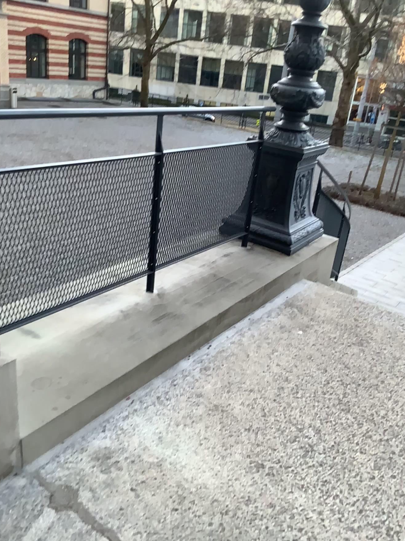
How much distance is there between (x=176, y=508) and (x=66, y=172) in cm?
139

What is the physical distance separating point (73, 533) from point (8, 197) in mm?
1203

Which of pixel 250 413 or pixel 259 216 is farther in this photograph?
pixel 259 216

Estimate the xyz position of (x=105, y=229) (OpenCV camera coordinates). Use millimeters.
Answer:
(-478, -201, 2391)

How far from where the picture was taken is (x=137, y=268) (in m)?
2.72

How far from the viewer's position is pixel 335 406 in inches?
90.2

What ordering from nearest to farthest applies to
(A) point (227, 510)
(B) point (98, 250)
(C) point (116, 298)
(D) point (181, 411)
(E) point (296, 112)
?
(A) point (227, 510) < (D) point (181, 411) < (B) point (98, 250) < (C) point (116, 298) < (E) point (296, 112)

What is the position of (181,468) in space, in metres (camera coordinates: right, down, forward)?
(-0.08, 0.74, 1.84)

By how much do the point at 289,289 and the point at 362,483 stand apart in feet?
5.59

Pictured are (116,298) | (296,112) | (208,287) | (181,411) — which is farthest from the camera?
(296,112)

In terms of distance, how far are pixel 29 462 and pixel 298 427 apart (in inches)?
43.4

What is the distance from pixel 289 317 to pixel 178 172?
3.74 ft

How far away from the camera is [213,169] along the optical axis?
3.03m

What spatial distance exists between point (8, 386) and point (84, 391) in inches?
18.1

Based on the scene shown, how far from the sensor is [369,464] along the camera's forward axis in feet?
6.49

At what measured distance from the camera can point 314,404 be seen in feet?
7.51

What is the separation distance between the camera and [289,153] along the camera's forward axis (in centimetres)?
356

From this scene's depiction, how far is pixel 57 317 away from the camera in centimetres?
241

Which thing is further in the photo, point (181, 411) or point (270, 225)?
point (270, 225)

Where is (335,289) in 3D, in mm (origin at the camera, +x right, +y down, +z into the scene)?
(981, 140, 3604)

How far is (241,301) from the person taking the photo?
116 inches

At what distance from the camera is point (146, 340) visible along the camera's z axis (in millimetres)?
2380

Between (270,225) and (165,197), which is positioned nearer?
(165,197)
